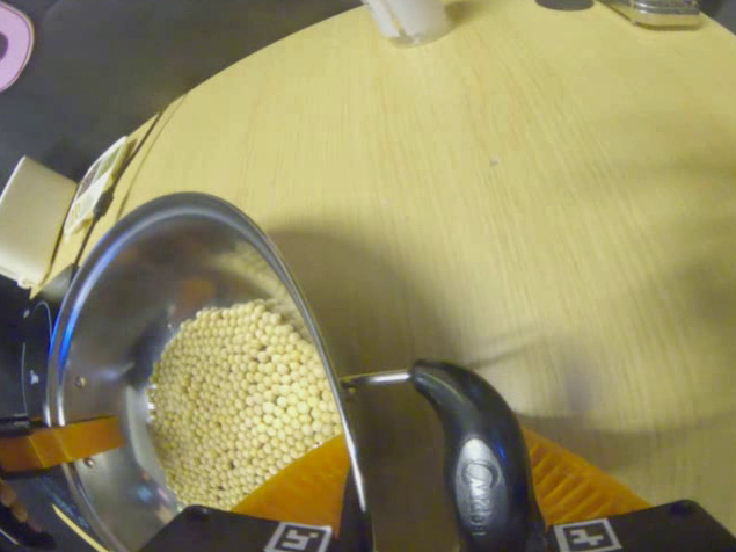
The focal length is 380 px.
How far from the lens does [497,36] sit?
0.232 meters

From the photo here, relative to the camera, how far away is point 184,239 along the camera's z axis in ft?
0.641

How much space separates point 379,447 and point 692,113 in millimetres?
282

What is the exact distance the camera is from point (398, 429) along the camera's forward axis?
158 mm

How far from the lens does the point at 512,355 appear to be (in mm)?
149

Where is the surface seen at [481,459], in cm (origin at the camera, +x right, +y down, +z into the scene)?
(3.0, 5.9, 8.9)

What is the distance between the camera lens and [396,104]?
241 mm

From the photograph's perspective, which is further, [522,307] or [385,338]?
[385,338]

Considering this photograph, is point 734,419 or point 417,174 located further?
point 417,174

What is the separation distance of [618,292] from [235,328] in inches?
8.34

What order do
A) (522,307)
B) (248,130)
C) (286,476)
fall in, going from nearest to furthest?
(286,476) < (522,307) < (248,130)

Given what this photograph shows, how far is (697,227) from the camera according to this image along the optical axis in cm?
12.5

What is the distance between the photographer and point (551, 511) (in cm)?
7.0

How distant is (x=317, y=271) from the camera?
21.3 cm

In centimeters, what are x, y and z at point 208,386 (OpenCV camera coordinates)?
(-10.8, 8.0, 22.0)

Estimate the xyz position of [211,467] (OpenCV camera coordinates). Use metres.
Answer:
(-0.108, 0.137, 0.197)

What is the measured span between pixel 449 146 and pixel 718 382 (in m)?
0.203

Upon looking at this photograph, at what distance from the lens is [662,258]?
0.427ft

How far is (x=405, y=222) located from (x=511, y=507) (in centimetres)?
16.2

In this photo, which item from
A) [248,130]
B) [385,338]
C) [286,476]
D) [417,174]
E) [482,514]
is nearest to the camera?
[482,514]

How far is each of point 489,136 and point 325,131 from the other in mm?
127

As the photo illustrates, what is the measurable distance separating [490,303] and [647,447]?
0.104m

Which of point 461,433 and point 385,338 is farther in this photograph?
point 385,338
